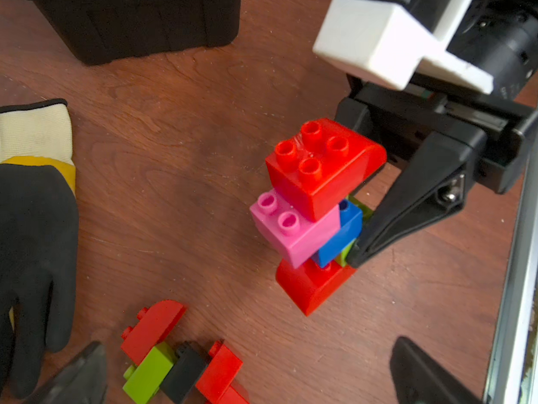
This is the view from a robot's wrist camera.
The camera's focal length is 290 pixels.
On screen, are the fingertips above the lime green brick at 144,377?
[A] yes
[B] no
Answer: [A]
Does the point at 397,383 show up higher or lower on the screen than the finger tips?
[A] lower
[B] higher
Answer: [A]
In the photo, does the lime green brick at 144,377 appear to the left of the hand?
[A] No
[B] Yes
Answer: [B]
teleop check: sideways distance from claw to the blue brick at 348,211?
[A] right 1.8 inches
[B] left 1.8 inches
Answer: [A]
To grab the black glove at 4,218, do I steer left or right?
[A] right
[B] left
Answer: [B]
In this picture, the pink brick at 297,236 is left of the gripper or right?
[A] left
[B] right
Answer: [B]
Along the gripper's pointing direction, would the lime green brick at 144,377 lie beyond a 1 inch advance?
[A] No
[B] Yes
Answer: [B]
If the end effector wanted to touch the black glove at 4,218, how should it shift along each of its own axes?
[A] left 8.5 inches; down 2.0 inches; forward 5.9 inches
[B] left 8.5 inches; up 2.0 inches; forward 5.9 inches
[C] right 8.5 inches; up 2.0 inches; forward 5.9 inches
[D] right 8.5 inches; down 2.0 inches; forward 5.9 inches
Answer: [A]
